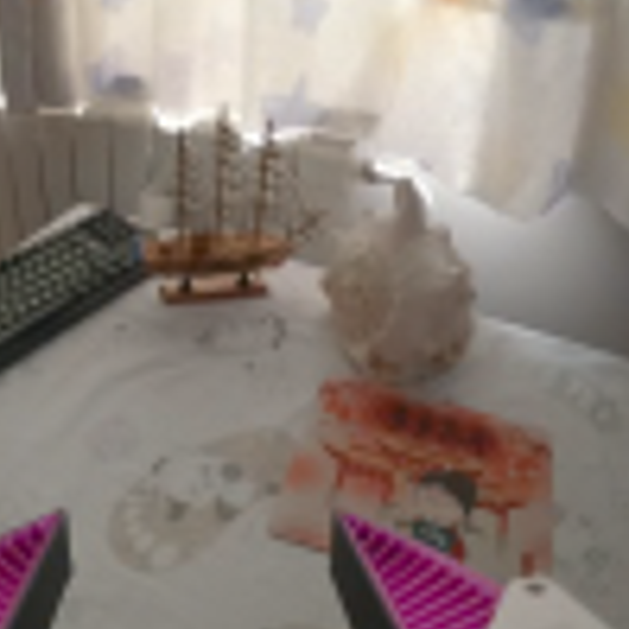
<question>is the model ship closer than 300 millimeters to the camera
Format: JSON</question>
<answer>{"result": false}</answer>
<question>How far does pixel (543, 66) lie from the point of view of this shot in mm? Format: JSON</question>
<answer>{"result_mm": 611}</answer>
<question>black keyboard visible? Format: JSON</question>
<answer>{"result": true}</answer>
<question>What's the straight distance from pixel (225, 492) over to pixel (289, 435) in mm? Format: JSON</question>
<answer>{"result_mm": 89}</answer>
